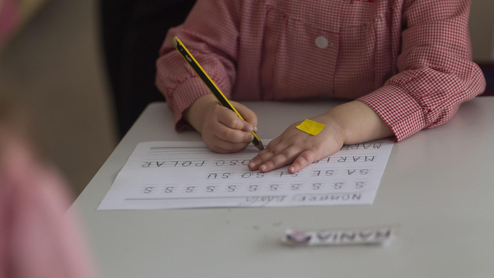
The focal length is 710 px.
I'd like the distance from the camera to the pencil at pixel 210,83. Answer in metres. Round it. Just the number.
0.85

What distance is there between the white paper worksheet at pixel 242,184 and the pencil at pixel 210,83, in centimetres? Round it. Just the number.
15

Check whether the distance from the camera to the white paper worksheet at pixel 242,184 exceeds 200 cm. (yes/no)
no

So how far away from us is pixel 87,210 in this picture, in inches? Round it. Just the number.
29

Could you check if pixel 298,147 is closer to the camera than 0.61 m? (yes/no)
no

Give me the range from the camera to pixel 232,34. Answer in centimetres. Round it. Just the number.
102

